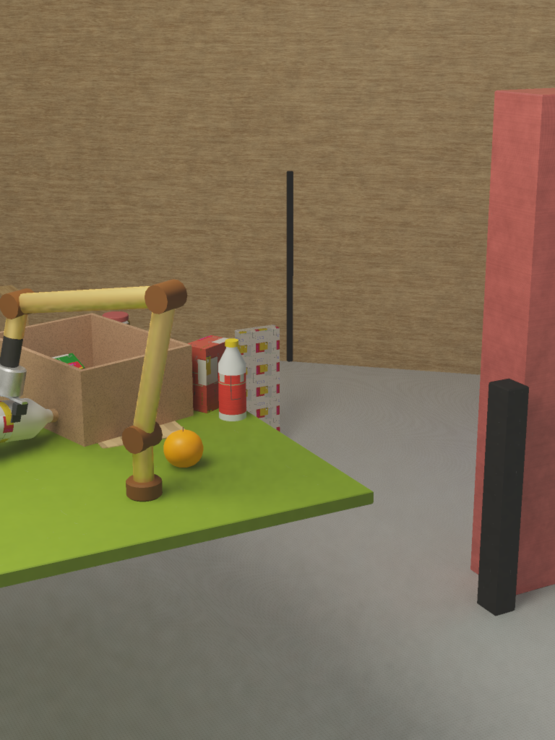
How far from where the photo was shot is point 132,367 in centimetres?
261.7

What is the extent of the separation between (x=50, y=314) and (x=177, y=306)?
14.342 feet

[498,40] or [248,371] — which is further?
[498,40]

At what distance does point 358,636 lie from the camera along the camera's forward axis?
11.448ft

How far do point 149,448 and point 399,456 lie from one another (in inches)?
106.21

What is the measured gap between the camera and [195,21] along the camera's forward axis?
18.936 feet

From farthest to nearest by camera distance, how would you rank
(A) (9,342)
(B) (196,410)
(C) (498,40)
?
(C) (498,40) → (B) (196,410) → (A) (9,342)

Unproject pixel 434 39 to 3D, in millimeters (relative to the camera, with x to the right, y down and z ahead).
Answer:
(728, -1531, 5526)

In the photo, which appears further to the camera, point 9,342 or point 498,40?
point 498,40

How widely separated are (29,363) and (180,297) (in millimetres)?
651

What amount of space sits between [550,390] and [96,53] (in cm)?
335.3

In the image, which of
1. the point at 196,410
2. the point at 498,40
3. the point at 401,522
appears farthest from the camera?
the point at 498,40

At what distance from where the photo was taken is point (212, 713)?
311.1 cm

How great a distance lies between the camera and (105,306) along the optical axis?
2.257 m

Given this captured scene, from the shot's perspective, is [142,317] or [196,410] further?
[142,317]

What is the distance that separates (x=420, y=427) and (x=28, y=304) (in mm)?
3040

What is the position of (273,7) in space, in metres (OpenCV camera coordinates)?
(-0.019, -1.720, 5.663)

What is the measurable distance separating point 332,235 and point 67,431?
347.0cm

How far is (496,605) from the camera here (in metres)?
3.587

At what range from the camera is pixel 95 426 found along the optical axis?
2.584 metres

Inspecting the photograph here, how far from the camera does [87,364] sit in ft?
9.877

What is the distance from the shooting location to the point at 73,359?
2.888 m

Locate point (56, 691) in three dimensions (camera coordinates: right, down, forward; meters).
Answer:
(-0.596, 0.866, 3.210)
